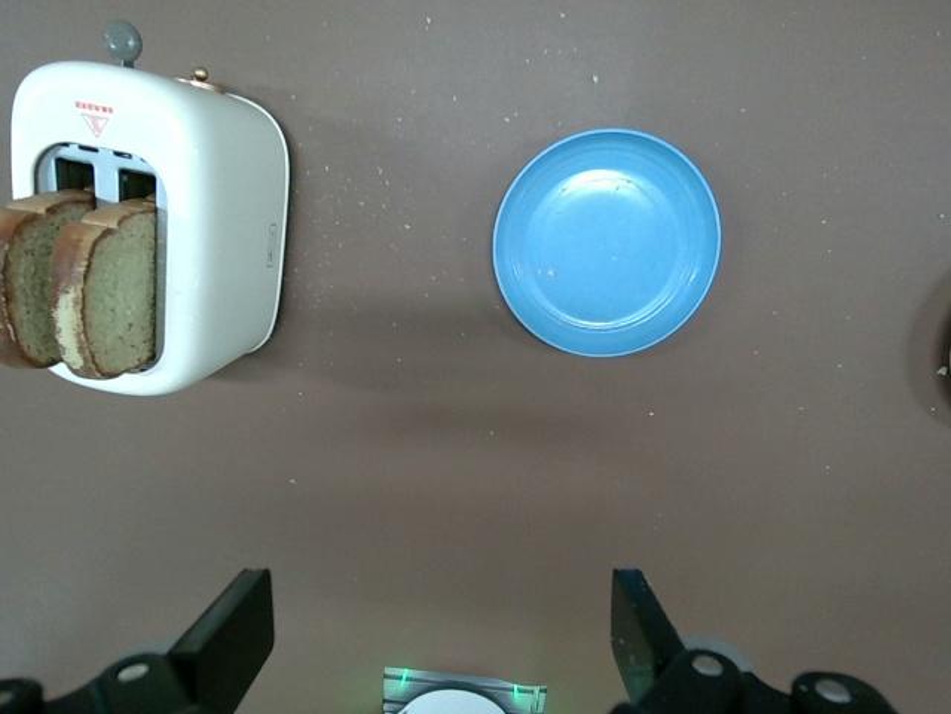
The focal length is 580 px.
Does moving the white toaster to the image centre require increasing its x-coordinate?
yes
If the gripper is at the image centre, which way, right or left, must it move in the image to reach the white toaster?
left
